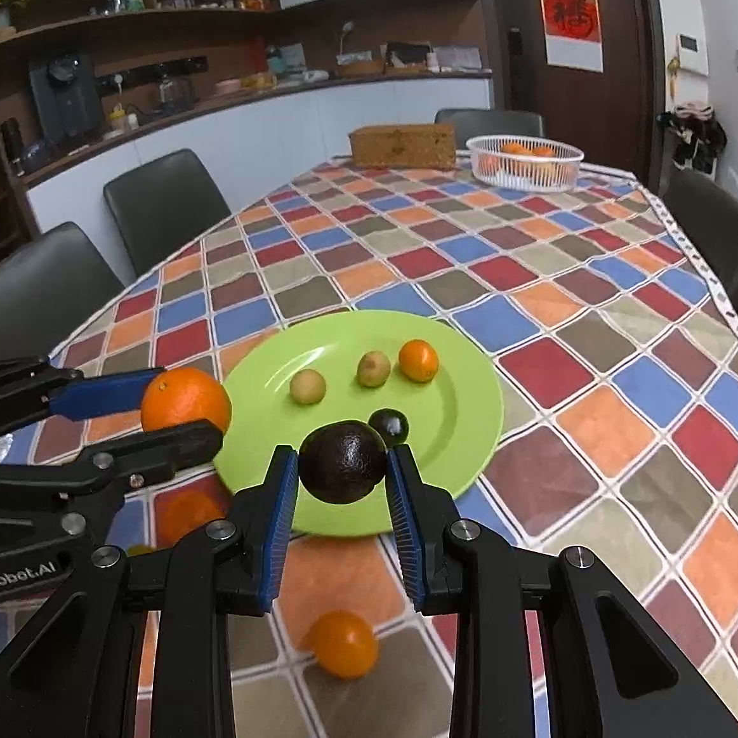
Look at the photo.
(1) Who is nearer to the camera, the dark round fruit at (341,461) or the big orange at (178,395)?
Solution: the dark round fruit
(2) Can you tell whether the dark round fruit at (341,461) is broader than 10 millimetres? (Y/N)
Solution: Y
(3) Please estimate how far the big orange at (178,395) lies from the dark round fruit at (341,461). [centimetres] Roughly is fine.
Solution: 7 centimetres
